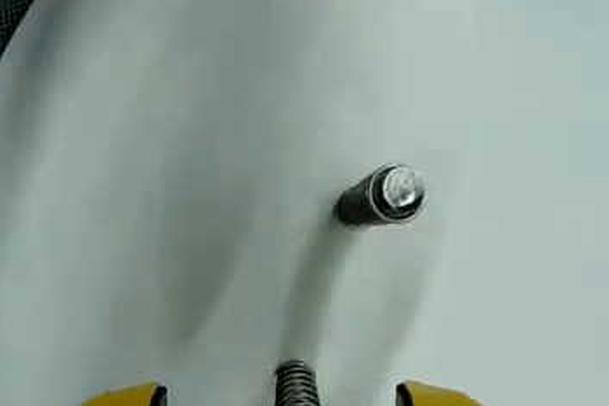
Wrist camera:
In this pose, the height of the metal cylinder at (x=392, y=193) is 2 inches.
